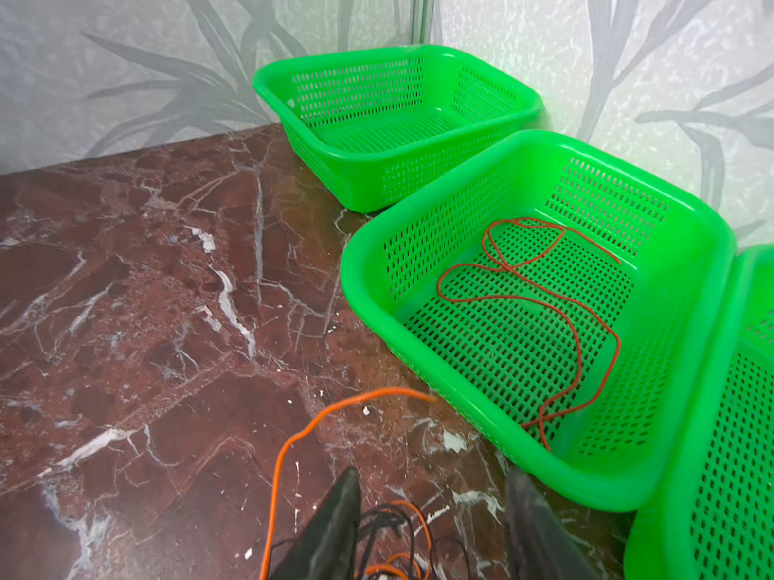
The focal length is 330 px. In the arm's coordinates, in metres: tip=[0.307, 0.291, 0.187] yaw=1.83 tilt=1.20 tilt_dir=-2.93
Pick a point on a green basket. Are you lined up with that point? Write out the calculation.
Green basket: pixel (494, 355)
Going straight down, the gripper lands at: (399, 555)
Gap right in the image ~ 0.088 m
Gap up in the image ~ 0.149 m
Image right, in the arm's axes = (cos(yaw), sin(yaw)) = (cos(1.83), sin(1.83)) = (-0.256, 0.967)
Image up, in the arm's axes = (-sin(yaw), cos(yaw)) = (-0.967, -0.256)
Move = gap right * image right + gap up * image up = 0.088 * (-0.256, 0.967) + 0.149 * (-0.967, -0.256) = (-0.167, 0.047) m
New position = tip + move = (0.307, 0.291) + (-0.167, 0.047) = (0.140, 0.338) m
Length of the move = sqrt((-0.167)**2 + 0.047**2) = 0.173 m
Lined up (within 0.02 m)? 0.173 >= 0.02, so no
